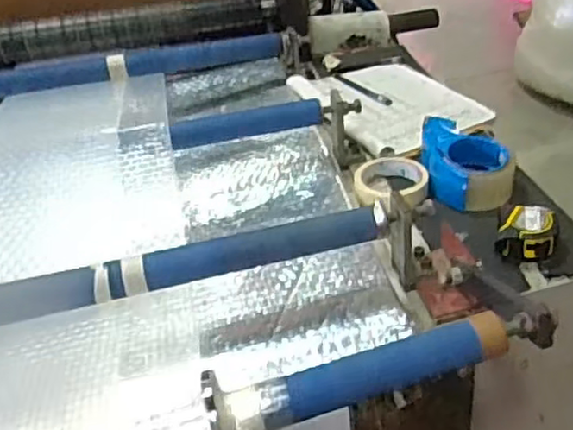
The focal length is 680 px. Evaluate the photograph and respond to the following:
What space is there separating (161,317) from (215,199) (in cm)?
27.7

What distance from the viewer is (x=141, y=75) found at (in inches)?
42.91

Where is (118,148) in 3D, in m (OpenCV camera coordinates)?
(-0.196, -0.080, 0.847)

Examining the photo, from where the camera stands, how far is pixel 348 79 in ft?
3.843

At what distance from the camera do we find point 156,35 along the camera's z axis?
1.211 metres

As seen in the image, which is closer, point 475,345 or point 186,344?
point 475,345

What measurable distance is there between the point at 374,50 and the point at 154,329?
0.788 meters

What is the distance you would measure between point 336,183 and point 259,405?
0.422 metres

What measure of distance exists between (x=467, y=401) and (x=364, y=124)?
442 mm

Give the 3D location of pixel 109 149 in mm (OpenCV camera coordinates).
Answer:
(-206, -78, 847)

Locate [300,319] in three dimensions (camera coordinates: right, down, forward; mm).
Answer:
(16, 105, 702)

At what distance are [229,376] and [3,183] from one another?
34.8 centimetres

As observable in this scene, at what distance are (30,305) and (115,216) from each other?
5.43 inches

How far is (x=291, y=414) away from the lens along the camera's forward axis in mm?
517

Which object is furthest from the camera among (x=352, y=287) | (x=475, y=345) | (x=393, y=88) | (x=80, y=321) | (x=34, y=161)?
(x=393, y=88)

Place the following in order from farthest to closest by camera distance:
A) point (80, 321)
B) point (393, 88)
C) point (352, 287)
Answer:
1. point (393, 88)
2. point (352, 287)
3. point (80, 321)

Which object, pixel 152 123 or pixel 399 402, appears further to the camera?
pixel 152 123

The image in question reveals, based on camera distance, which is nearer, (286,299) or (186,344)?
(186,344)

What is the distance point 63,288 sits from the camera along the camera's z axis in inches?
25.90

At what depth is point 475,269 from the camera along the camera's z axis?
679 millimetres

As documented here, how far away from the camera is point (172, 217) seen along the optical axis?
2.482ft

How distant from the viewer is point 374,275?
0.734 meters

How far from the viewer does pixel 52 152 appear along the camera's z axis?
846mm
